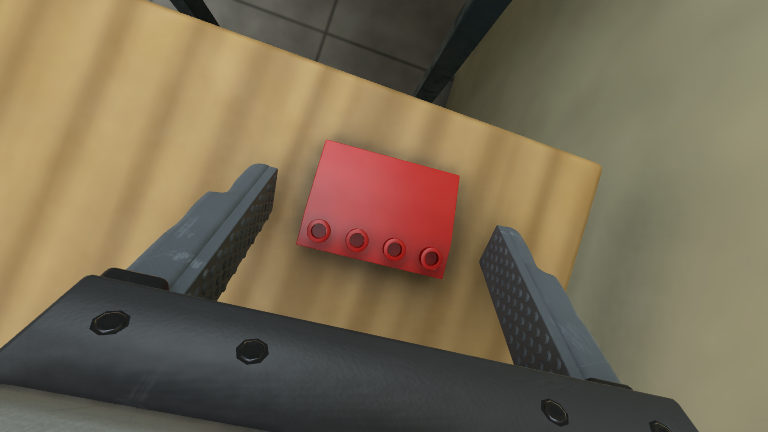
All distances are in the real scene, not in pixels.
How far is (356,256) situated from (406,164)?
48 millimetres

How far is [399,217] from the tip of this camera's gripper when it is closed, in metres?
0.009

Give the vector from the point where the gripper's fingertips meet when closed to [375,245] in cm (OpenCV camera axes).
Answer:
(-0.4, 1.2, 0.2)

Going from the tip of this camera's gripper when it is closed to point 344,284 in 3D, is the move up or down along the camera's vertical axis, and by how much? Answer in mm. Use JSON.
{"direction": "down", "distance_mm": 31}

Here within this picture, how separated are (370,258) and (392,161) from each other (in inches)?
1.79

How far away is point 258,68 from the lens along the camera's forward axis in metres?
0.169

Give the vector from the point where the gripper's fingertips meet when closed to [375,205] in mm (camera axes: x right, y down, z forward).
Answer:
(-4, -5, 6)

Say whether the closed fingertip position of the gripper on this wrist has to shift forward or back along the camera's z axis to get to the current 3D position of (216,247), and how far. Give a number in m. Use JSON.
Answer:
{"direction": "back", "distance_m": 0.059}

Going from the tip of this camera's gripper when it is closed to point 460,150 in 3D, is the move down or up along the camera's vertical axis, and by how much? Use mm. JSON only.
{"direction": "up", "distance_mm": 32}

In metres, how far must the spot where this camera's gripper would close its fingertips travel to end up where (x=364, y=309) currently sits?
0.049

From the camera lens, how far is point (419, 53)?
0.929 meters

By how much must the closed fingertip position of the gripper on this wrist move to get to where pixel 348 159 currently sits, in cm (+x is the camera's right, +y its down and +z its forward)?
(-1.6, -2.6, 1.1)

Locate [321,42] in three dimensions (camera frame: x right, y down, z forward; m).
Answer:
(-0.153, -0.424, 0.903)

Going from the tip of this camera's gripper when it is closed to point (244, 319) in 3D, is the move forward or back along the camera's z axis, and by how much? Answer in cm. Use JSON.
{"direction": "back", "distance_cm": 9.2}

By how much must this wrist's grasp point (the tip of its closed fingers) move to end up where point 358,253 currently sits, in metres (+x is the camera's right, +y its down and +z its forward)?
(-0.011, 0.015, 0.002)

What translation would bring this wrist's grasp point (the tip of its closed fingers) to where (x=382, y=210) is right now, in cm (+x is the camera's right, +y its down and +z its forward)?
(-0.1, -0.3, 0.5)

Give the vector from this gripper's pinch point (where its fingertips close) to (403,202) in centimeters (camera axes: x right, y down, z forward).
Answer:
(0.8, -0.7, 0.9)

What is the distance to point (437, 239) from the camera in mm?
158

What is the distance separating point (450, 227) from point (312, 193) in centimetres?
6.1

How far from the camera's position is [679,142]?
0.199m
